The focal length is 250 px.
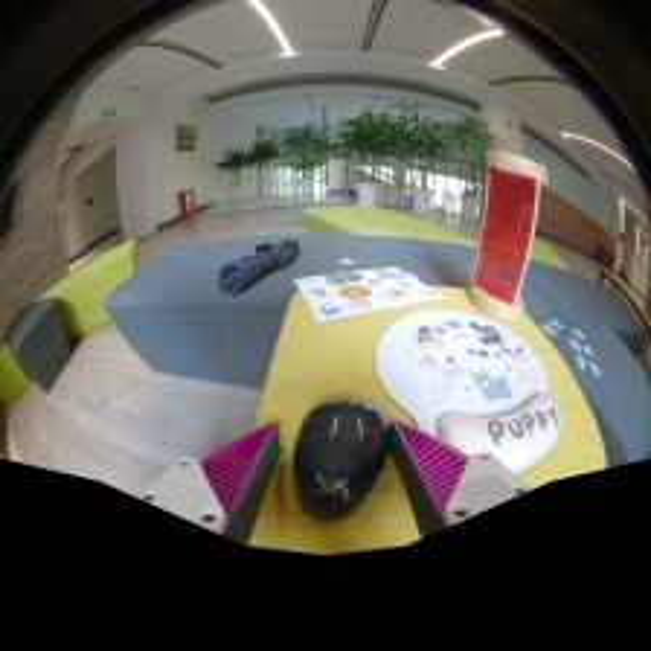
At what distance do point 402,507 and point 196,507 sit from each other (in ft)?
0.462

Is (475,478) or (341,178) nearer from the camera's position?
(475,478)

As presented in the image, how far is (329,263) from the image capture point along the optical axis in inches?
24.43

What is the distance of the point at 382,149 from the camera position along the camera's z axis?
3.000 meters

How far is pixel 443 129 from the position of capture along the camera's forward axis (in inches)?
107.26

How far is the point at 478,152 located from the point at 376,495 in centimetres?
463.3

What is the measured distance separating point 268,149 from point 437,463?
255.29 inches

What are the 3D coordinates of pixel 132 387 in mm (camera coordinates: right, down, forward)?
(-755, 246, 748)

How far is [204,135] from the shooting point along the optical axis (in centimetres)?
405.4

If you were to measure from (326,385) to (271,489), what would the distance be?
115mm

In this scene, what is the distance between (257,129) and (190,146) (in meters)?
2.407

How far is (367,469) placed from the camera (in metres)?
0.117

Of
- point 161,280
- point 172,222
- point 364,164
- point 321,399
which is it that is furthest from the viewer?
point 364,164

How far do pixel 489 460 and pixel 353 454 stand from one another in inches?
2.72

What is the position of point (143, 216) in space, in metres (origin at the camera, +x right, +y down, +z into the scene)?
(-3.304, -1.964, 3.382)

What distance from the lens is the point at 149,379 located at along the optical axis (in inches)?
31.26

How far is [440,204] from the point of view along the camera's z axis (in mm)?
4205

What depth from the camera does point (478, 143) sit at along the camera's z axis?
2675 millimetres

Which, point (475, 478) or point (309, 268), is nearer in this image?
point (475, 478)

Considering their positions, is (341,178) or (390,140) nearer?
(390,140)

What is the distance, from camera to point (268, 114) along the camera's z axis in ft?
16.019

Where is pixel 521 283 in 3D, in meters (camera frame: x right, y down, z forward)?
(0.292, -0.062, 0.291)

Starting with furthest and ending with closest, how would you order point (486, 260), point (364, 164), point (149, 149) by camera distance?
point (364, 164), point (149, 149), point (486, 260)
